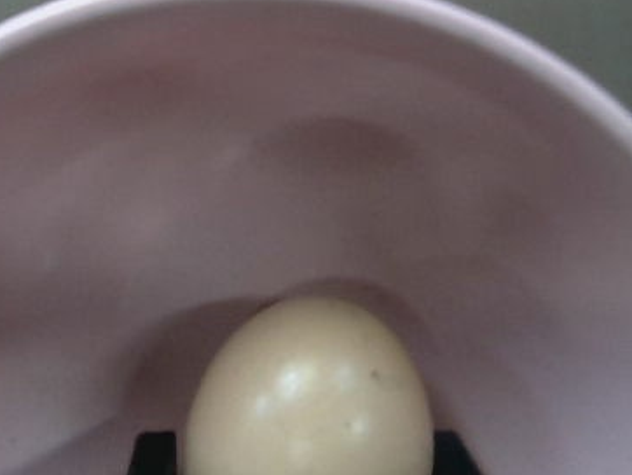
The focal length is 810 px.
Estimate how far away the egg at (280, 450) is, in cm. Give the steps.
Actual span ≈ 4.0 cm
Edge pixels: (184, 450), (432, 450)
Span in the image = 432 - 184 = 248 px
Depth = focal length · actual span / span in the image = 810 · 4.0 / 248 = 13.1 cm
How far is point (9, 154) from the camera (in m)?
0.125
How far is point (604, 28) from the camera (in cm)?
14.4
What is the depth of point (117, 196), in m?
0.148
